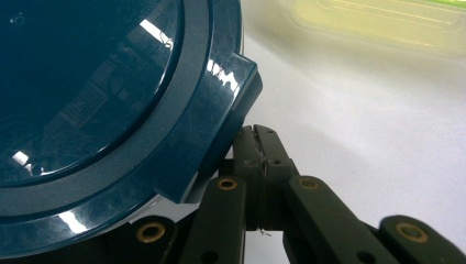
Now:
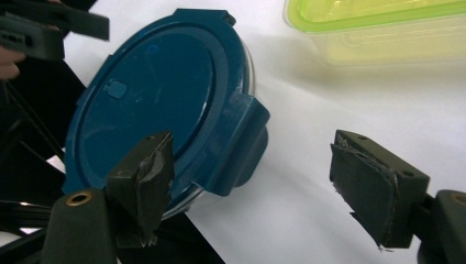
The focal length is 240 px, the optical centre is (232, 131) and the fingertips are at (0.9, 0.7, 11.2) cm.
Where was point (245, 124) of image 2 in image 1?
[237, 103]
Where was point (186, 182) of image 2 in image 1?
[141, 189]
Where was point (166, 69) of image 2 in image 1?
out of view
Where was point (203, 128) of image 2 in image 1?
[165, 102]
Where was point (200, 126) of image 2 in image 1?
[158, 99]
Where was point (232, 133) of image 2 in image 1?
[221, 117]
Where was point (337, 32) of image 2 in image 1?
out of view
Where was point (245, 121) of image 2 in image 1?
[238, 99]
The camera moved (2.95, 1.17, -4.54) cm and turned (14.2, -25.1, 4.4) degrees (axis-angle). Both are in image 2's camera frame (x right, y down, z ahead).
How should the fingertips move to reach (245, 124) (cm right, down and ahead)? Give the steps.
In image 1: (237, 103)
Lens distortion: small
With the camera's turn undone = (237, 103) rotated by (-14.2, 25.1, -4.4) degrees = (351, 159)
Disparity in x = 351 − 245 = 106 px
Pixels from centre = 351 − 232 = 119 px
Depth = (focal length × move right − pixels from centre × move ahead) ÷ disparity = (240 × 2.95 − 119 × (-4.54)) ÷ 106 = (708 − (-540.26)) ÷ 106 = 1248.26 ÷ 106 = 11.8 cm
Right of the camera = (x − centre x) × depth ÷ focal length = (245 − 232) × 11.8 ÷ 240 = 0.6 cm
Down from the camera = (y − centre y) × depth ÷ focal length = (124 − 131) × 11.8 ÷ 240 = -0.3 cm
From the fingertips = (right, down, depth) − fingertips = (0.6, -0.3, 11.8) − (0.9, 0.7, 11.2) = (-0.3, -1.0, 0.6) cm
If I closed now, would that point be between the fingertips? maybe
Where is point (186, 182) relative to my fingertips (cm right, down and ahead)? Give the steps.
In image 1: (141, 189)
Lens distortion: small
With the camera's turn undone = (141, 189) rotated by (-14.2, 25.1, -4.4) degrees = (255, 255)
Disparity in y = 255 − 182 = 73 px
Pixels from centre = 255 − 131 = 124 px
Depth = (focal length × move down − pixels from centre × move ahead) ÷ disparity = (240 × 1.17 − 124 × (-4.54)) ÷ 73 = (280.8 − (-562.96)) ÷ 73 = 843.76 ÷ 73 = 11.6 cm
Right of the camera = (x − centre x) × depth ÷ focal length = (186 − 232) × 11.6 ÷ 240 = -2.2 cm
Down from the camera = (y − centre y) × depth ÷ focal length = (182 − 131) × 11.6 ÷ 240 = 2.5 cm
From the fingertips = (right, down, depth) − fingertips = (-2.2, 2.5, 11.6) − (0.9, 0.7, 11.2) = (-3.1, 1.8, 0.4) cm
If I closed now, would that point be between the fingertips? no
